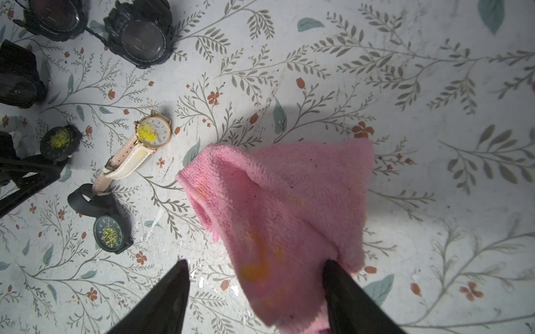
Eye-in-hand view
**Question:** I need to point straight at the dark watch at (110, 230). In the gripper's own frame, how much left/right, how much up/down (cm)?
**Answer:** 16.4 centimeters to the left; 6.4 centimeters down

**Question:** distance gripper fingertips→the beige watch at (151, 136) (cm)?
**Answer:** 16.1 centimeters

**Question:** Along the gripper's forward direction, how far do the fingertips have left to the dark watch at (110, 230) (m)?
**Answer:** 0.089 meters

